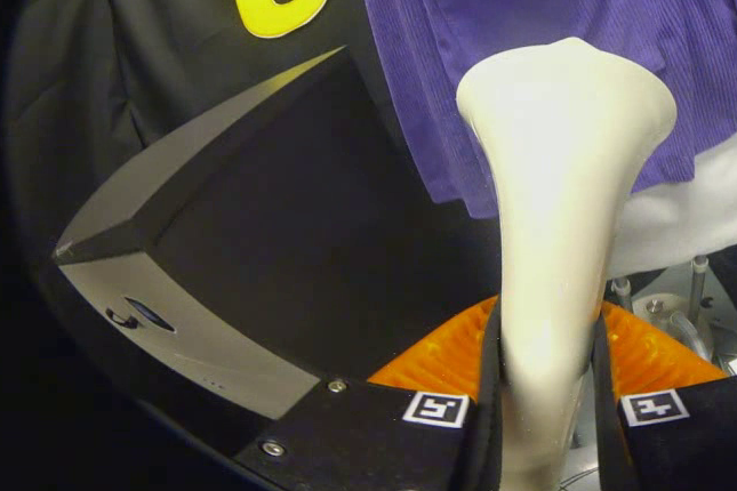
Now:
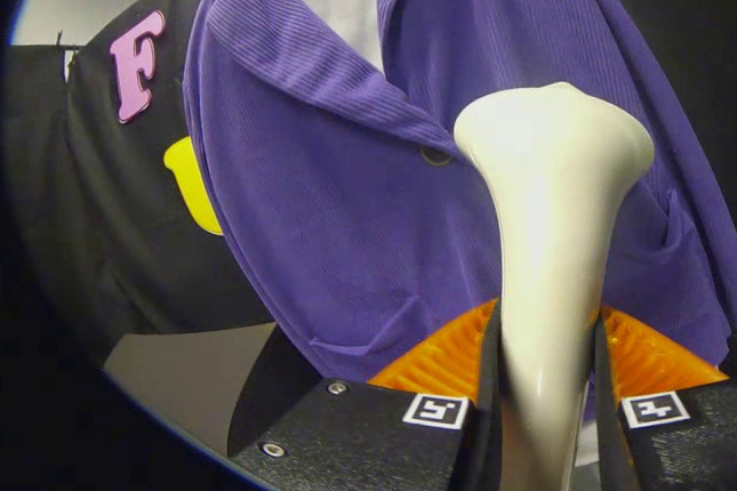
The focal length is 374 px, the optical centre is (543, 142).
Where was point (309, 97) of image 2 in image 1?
out of view
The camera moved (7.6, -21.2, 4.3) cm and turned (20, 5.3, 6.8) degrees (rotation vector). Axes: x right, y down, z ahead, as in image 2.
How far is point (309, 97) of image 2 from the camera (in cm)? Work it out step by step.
Match in image 1: out of view, so can't triangulate
Estimated depth ≈ 18.9 cm
